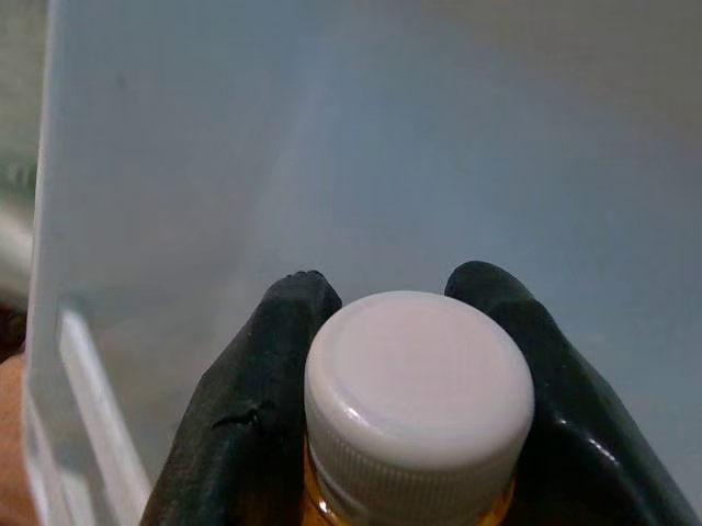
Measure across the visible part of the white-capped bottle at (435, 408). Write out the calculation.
Physical size ≈ 2.9 cm
Edge pixels: (305, 408), (533, 408)
Size in the image = 533 - 305 = 228 px
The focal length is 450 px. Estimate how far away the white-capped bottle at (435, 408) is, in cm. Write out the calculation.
Distance from the camera = focal length · physical size / size in the image = 450 · 2.9 / 228 = 5.7 cm
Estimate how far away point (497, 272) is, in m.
0.09
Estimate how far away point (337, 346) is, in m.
0.06
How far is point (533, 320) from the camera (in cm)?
7.1
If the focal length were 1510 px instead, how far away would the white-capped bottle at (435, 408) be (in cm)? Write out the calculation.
Distance from the camera = focal length · physical size / size in the image = 1510 · 2.9 / 228 = 19.2 cm
